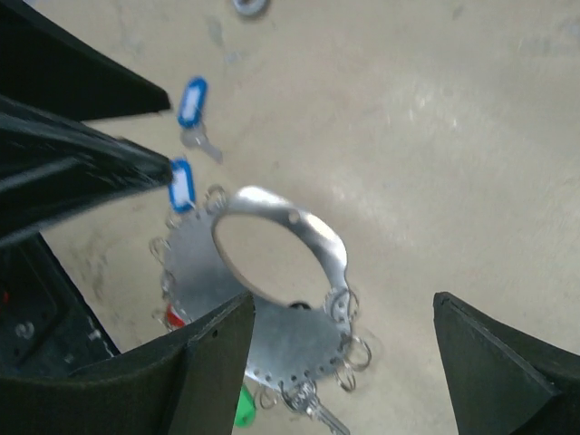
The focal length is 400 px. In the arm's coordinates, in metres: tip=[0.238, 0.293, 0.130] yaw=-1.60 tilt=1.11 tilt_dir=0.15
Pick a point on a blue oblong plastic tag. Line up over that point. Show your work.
Blue oblong plastic tag: at (193, 97)
Going straight down, the gripper lands at: (404, 308)
Offset right in the picture: about -0.176 m
Offset up in the picture: about 0.183 m
Picture right, in the arm's axes = (cos(yaw), sin(yaw)) = (cos(-1.60), sin(-1.60)) = (-0.029, -1.000)
Picture up, in the arm's axes = (-sin(yaw), cos(yaw)) = (1.000, -0.029)
Move = offset right * picture right + offset up * picture up = -0.176 * (-0.029, -1.000) + 0.183 * (1.000, -0.029) = (0.188, 0.171) m
New position = tip + move = (0.238, 0.293) + (0.188, 0.171) = (0.426, 0.464) m
Length of the move = sqrt(0.188^2 + 0.171^2) = 0.254 m
Lined up already (within 0.02 m)? 0.254 >= 0.02, so no
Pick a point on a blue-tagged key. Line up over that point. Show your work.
Blue-tagged key: at (177, 197)
Going straight down, the gripper lands at: (404, 308)
Offset right in the picture: about -0.188 m
Offset up in the picture: about 0.095 m
Picture right, in the arm's axes = (cos(yaw), sin(yaw)) = (cos(-1.60), sin(-1.60)) = (-0.029, -1.000)
Picture up, in the arm's axes = (-sin(yaw), cos(yaw)) = (1.000, -0.029)
Move = offset right * picture right + offset up * picture up = -0.188 * (-0.029, -1.000) + 0.095 * (1.000, -0.029) = (0.100, 0.185) m
New position = tip + move = (0.238, 0.293) + (0.100, 0.185) = (0.338, 0.478) m
Length of the move = sqrt(0.100^2 + 0.185^2) = 0.210 m
Lined up already (within 0.02 m)? 0.210 >= 0.02, so no
